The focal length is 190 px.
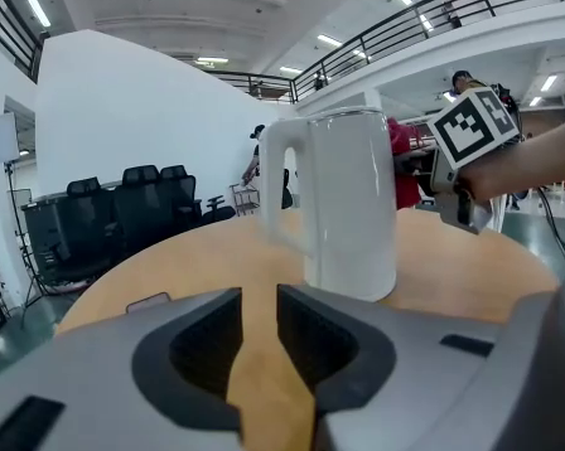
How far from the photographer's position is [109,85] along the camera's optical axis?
1550 mm

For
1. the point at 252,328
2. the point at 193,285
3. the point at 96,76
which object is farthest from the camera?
the point at 96,76

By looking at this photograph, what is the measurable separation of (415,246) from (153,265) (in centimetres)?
66.0

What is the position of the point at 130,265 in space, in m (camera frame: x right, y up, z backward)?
(-0.426, -0.130, -0.449)

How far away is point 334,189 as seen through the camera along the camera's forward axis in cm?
22.4

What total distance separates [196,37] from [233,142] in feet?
18.711

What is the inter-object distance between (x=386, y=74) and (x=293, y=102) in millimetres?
3105

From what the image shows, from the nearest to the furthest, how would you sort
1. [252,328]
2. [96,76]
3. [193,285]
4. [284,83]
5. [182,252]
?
[252,328] → [193,285] → [182,252] → [96,76] → [284,83]

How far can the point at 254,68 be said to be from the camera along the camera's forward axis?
6.588m

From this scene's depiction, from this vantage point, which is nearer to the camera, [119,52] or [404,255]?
[404,255]

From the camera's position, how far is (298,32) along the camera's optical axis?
173.43 inches

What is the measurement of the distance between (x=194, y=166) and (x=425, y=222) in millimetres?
2800

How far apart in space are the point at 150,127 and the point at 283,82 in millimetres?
5030

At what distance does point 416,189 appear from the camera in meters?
0.268

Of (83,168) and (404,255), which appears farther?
(83,168)

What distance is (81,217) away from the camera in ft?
4.216

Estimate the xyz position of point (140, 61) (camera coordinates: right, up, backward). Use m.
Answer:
(-2.064, 2.388, -1.694)

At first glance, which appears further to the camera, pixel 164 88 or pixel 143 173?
pixel 164 88

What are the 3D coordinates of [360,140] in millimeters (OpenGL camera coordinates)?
(92, 95, -201)

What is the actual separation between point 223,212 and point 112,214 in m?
1.432

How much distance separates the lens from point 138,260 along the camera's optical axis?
486 millimetres

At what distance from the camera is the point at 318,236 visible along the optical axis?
0.254 meters

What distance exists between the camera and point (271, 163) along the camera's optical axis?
226 mm
